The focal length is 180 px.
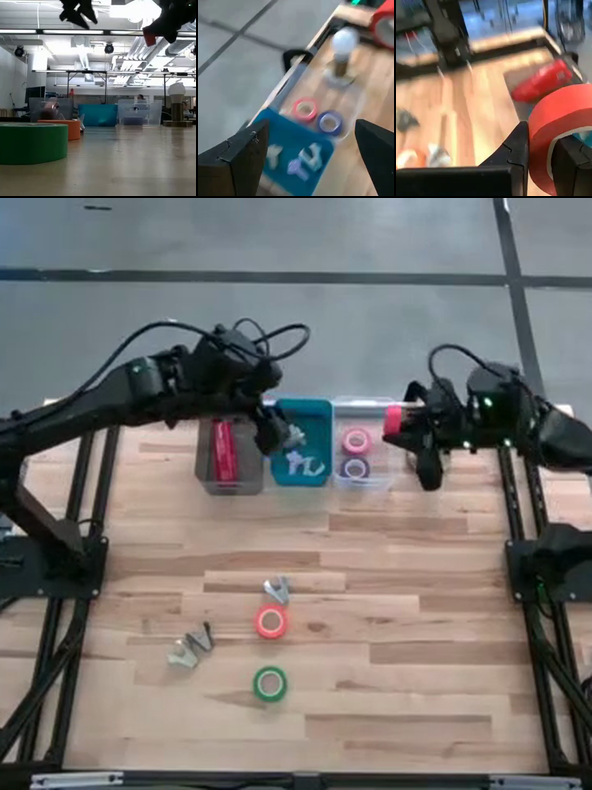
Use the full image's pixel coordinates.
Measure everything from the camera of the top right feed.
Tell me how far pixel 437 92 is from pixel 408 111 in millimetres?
109

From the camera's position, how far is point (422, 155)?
45.0cm

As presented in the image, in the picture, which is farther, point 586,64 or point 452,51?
point 586,64

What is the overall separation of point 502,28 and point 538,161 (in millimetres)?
2939

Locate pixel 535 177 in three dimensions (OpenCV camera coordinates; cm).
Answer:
(2.1, 4.1, 8.9)

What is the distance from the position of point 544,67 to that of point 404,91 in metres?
0.492

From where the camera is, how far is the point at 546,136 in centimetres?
7.8

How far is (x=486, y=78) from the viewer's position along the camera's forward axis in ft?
2.053

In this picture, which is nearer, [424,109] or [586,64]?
[424,109]

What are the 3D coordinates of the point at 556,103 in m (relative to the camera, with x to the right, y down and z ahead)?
(0.031, 0.003, 0.082)

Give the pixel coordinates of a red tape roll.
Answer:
(588, 133)

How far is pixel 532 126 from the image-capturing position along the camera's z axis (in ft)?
0.278

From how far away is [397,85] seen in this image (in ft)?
2.310

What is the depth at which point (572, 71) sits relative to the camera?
1.546 ft

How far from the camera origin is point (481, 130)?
1.542 feet

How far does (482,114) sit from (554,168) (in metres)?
0.431

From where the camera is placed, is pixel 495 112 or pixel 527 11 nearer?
pixel 495 112

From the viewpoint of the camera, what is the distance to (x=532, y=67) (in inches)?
19.22
